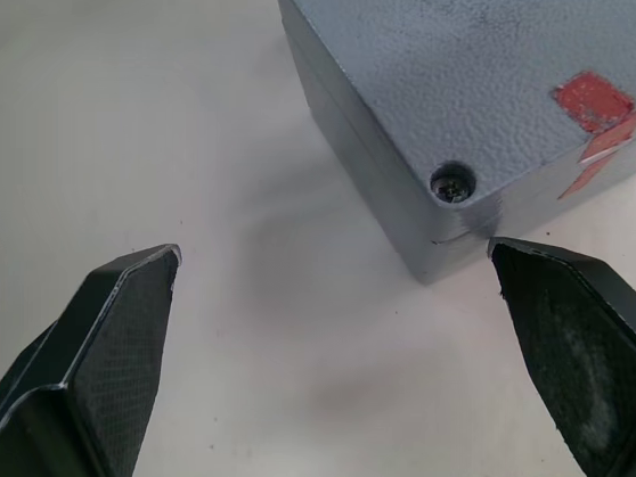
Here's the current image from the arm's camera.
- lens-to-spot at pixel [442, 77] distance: 3 in
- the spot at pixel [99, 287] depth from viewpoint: 3 in
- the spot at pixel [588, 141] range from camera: 3 in
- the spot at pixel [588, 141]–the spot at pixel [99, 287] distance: 3 in
